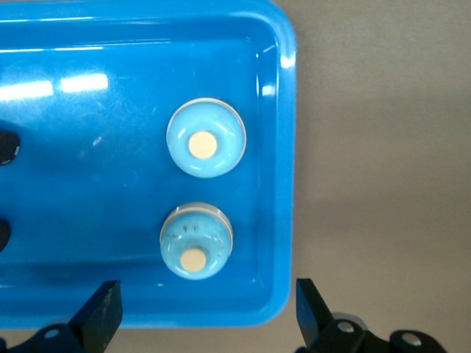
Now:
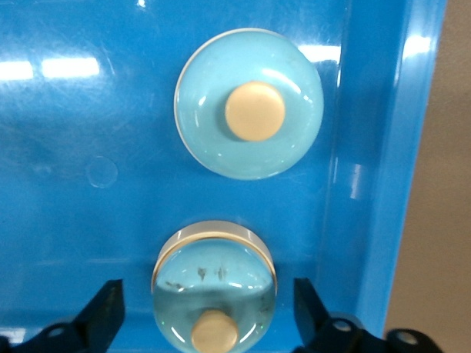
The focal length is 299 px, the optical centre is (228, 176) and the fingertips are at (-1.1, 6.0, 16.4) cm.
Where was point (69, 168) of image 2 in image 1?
[111, 176]
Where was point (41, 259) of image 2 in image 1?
[95, 230]
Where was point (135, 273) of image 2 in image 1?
[151, 235]
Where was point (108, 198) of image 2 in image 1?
[133, 191]
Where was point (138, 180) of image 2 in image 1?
[150, 180]
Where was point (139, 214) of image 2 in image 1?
[152, 199]
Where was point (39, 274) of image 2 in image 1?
[95, 238]
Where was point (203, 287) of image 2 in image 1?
[186, 235]
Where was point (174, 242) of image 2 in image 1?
[172, 214]
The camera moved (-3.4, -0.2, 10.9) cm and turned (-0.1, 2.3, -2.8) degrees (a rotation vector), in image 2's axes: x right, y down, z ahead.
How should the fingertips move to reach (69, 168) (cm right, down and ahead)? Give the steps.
In image 1: (111, 176)
Lens distortion: small
Without the rotation = (111, 176) rotated by (0.1, -2.3, 2.8) degrees = (97, 169)
Parallax in x = 97 - 69 = 28 px
Pixels from centre = 97 - 228 = -131 px
Depth = (focal length · move right - pixels from centre · move ahead) / parallax = (299 · (-3.4) - (-131) · 10.9) / 28 = (-1016.6 - (-1427.9)) / 28 = 411.3 / 28 = 14.7 cm
Right of the camera = (x - centre x) · depth / focal length = (69 - 228) · 14.7 / 299 = -7.8 cm
Down from the camera = (y - centre y) · depth / focal length = (168 - 176) · 14.7 / 299 = -0.4 cm
From the fingertips = (right, down, depth) - fingertips = (-7.8, -0.4, 14.7) - (-1.1, 6.0, 16.4) = (-6.7, -6.4, -1.7) cm
Between the fingers? no
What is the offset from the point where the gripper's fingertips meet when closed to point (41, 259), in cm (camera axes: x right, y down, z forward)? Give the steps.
In image 1: (95, 230)
Lens distortion: small
Without the rotation = (95, 230) rotated by (0.1, -2.3, 2.8) degrees = (78, 224)
Parallax in x = 78 - 41 = 37 px
Pixels from centre = 78 - 228 = -150 px
Depth = (focal length · move right - pixels from centre · move ahead) / parallax = (299 · (-3.4) - (-150) · 10.9) / 37 = (-1016.6 - (-1635)) / 37 = 618.4 / 37 = 16.7 cm
Right of the camera = (x - centre x) · depth / focal length = (41 - 228) · 16.7 / 299 = -10.4 cm
Down from the camera = (y - centre y) · depth / focal length = (259 - 176) · 16.7 / 299 = 4.6 cm
From the fingertips = (right, down, depth) - fingertips = (-10.4, 4.6, 16.7) - (-1.1, 6.0, 16.4) = (-9.3, -1.4, 0.3) cm
Between the fingers? no
